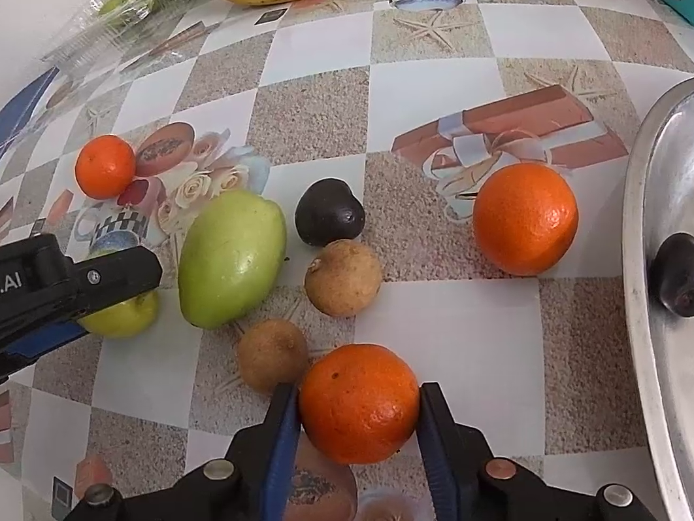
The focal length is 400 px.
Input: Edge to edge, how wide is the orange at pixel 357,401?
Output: 32 mm
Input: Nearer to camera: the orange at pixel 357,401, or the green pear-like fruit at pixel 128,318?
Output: The orange sits closer.
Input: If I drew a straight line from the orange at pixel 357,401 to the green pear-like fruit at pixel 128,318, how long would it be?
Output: approx 109 mm
